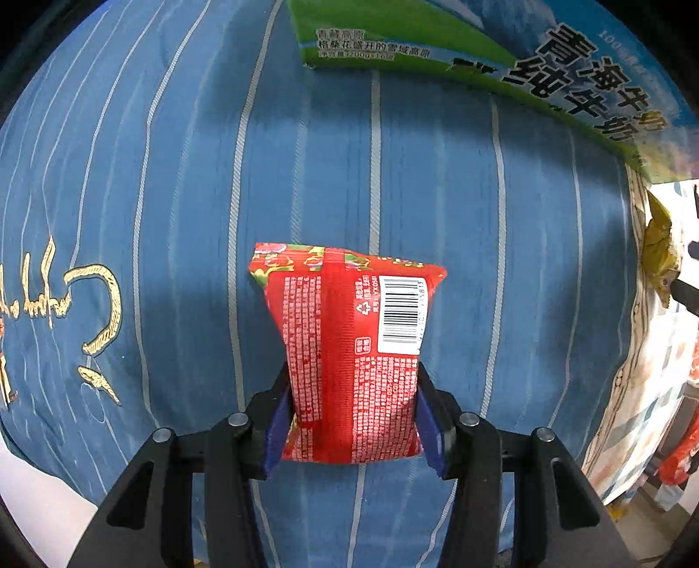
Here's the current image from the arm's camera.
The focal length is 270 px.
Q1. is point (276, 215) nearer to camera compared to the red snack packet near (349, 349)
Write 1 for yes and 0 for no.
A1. 0

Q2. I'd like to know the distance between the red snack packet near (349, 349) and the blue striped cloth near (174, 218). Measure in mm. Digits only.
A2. 134

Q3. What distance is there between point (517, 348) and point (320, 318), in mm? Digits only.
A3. 140

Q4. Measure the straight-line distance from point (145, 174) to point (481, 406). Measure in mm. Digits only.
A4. 281

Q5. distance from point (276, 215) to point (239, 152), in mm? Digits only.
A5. 48

